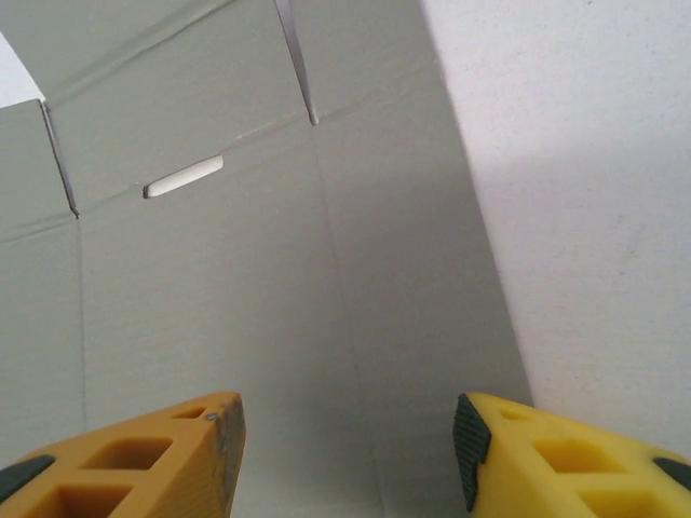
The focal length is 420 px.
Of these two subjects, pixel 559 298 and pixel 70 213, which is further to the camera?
pixel 70 213

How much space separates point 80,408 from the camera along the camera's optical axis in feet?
0.484

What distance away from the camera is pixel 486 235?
0.099 m

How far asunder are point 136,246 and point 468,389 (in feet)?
0.385

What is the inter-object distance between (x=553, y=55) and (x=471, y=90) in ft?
0.066

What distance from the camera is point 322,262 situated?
114 millimetres

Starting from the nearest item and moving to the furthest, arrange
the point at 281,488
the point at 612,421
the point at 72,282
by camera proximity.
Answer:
the point at 612,421
the point at 281,488
the point at 72,282

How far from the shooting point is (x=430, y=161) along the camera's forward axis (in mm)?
106

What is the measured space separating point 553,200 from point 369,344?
0.055 metres

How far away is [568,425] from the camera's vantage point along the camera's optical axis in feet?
0.244

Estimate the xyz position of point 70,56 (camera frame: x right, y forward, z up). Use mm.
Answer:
(-118, 178, 86)

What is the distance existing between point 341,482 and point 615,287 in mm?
78

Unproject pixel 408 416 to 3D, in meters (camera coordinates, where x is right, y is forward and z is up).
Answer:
(0.014, 0.098, -0.037)

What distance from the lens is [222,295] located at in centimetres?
12.7

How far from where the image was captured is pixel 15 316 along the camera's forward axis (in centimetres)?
16.9

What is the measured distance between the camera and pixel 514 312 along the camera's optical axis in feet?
0.314

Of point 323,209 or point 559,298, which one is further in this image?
point 323,209

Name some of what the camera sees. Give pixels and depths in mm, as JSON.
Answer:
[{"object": "paper box", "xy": [270, 271], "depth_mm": 121}]
